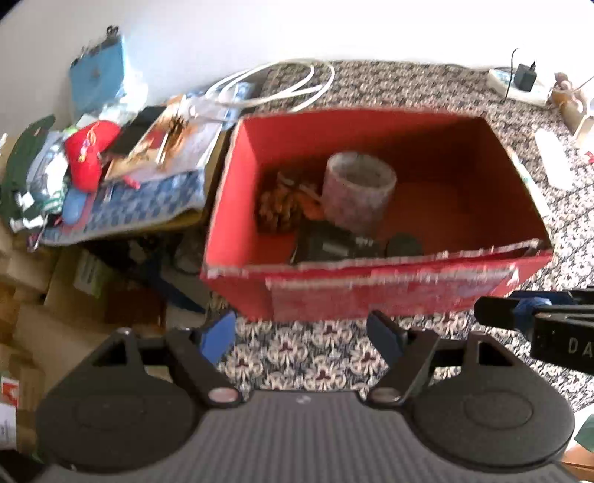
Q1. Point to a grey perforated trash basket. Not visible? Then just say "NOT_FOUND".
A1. NOT_FOUND

Q2. Find a patterned cloth and give the pixel. Not visible? Then just say "NOT_FOUND".
A2. (408, 86)

Q3. Does the photo show a grey cylinder?
A3. Yes

Q4. How far is pixel (99, 228) from where the picture was taken (cm)?
A4. 42 cm

Q5. Could you tell me how far apart pixel (405, 266) and pixel (435, 42) really are (cm)?
A5. 67 cm

